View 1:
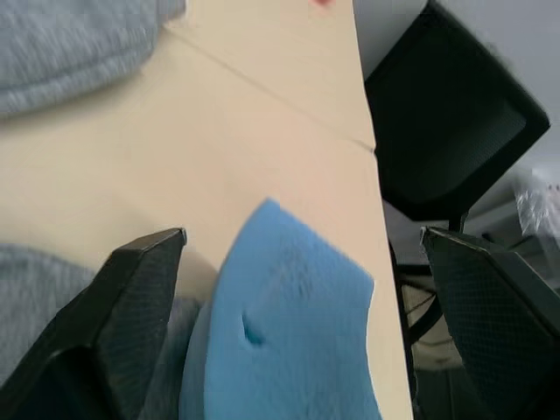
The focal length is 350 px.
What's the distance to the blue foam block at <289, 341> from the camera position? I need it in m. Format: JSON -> {"answer_m": 0.098}
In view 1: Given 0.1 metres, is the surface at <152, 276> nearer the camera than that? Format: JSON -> {"answer": true}
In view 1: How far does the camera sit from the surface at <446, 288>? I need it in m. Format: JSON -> {"answer_m": 0.090}
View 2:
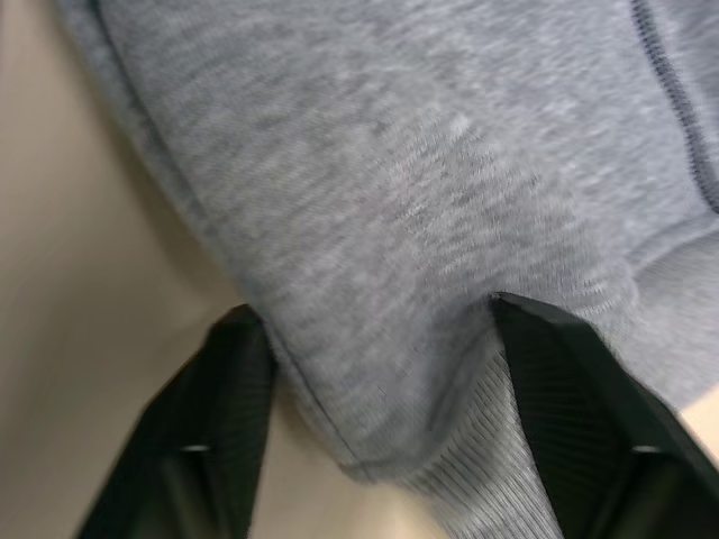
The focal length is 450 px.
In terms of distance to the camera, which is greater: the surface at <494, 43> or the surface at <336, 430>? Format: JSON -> {"answer": "surface at <494, 43>"}
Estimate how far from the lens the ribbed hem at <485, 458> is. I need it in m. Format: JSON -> {"answer_m": 0.095}
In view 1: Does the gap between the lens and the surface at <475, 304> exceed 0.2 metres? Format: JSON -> {"answer": false}
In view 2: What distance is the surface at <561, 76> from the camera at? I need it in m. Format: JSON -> {"answer_m": 0.115}
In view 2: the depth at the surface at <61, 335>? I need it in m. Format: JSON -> {"answer_m": 0.085}
